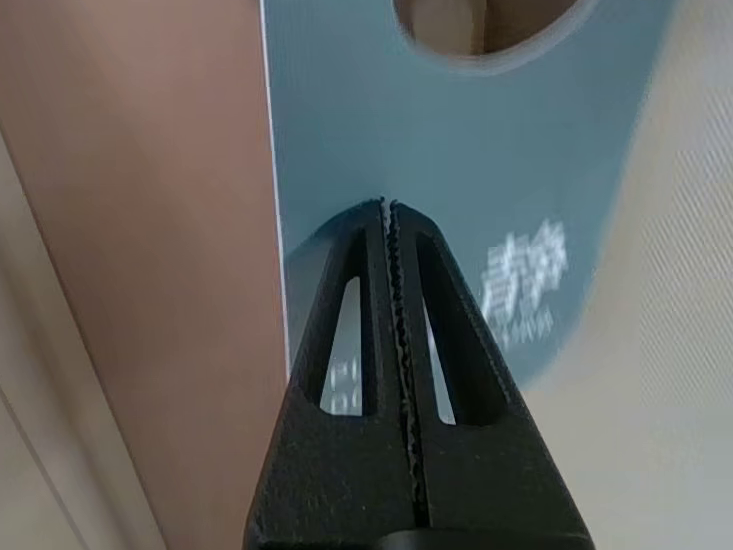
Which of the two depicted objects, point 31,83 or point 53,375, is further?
point 53,375

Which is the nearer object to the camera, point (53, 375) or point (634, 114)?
point (634, 114)

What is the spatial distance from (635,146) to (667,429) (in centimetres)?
10.7

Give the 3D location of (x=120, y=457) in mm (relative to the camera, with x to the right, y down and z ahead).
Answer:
(-279, 206, 703)

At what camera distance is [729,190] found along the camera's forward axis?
0.583 ft

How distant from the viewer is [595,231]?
19.8 cm

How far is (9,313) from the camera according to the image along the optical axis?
484 mm

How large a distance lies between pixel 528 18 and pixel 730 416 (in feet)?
0.477

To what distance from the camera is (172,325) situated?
20.84 inches

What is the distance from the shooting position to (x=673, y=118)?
175 millimetres

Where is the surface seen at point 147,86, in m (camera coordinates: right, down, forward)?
(-0.138, -0.118, 0.385)

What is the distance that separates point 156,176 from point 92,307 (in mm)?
205

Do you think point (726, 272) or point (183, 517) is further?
point (183, 517)

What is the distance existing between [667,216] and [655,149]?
0.069 feet

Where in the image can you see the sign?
(439, 146)

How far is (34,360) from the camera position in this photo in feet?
1.703

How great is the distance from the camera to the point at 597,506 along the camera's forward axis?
27.0 cm

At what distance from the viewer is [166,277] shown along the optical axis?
492 millimetres

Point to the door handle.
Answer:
(449, 13)
